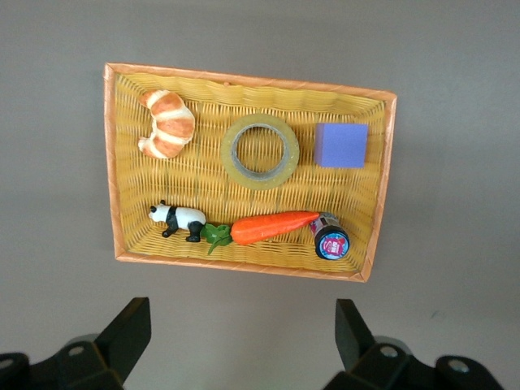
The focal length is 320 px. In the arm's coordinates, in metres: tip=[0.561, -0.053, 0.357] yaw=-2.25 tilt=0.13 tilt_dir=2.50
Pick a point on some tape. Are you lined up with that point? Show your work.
Tape: at (255, 180)
Spot straight below the gripper: (255, 189)
Gap right in the image ≈ 0.002 m
Gap up in the image ≈ 0.022 m
Image right, in the arm's axes = (cos(yaw), sin(yaw)) = (cos(-2.25), sin(-2.25)) = (-0.628, -0.778)
Image up, in the arm's axes = (-sin(yaw), cos(yaw)) = (0.778, -0.628)
Move = gap right × image right + gap up × image up = 0.002 × (-0.628, -0.778) + 0.022 × (0.778, -0.628) = (0.016, -0.015) m
New position = tip + move = (0.561, -0.053) + (0.016, -0.015) = (0.577, -0.068) m
Length of the move = √(0.016² + (-0.015)²) = 0.022 m
Lined up (within 0.02 m)? 0.022 ≥ 0.02, so no
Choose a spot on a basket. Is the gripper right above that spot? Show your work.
Basket: at (193, 180)
Spot straight below the gripper: (255, 189)
Gap right in the image ≈ -0.098 m
Gap up in the image ≈ 0.018 m
Image right, in the arm's axes = (cos(yaw), sin(yaw)) = (cos(-2.25), sin(-2.25)) = (-0.628, -0.778)
Image up, in the arm's axes = (-sin(yaw), cos(yaw)) = (0.778, -0.628)
Move = gap right × image right + gap up × image up = -0.098 × (-0.628, -0.778) + 0.018 × (0.778, -0.628) = (0.076, 0.065) m
New position = tip + move = (0.561, -0.053) + (0.076, 0.065) = (0.637, 0.012) m
Length of the move = √(0.076² + 0.065²) = 0.100 m
Lined up (within 0.02 m)? 0.100 ≥ 0.02, so no
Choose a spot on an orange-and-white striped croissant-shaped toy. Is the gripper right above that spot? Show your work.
Orange-and-white striped croissant-shaped toy: at (174, 121)
Spot straight below the gripper: (255, 189)
Gap right in the image ≈ -0.108 m
Gap up in the image ≈ 0.110 m
Image right, in the arm's axes = (cos(yaw), sin(yaw)) = (cos(-2.25), sin(-2.25)) = (-0.628, -0.778)
Image up, in the arm's axes = (-sin(yaw), cos(yaw)) = (0.778, -0.628)
Move = gap right × image right + gap up × image up = -0.108 × (-0.628, -0.778) + 0.110 × (0.778, -0.628) = (0.153, 0.015) m
New position = tip + move = (0.561, -0.053) + (0.153, 0.015) = (0.714, -0.038) m
Length of the move = √(0.153² + 0.015²) = 0.154 m
Lined up (within 0.02 m)? 0.154 ≥ 0.02, so no
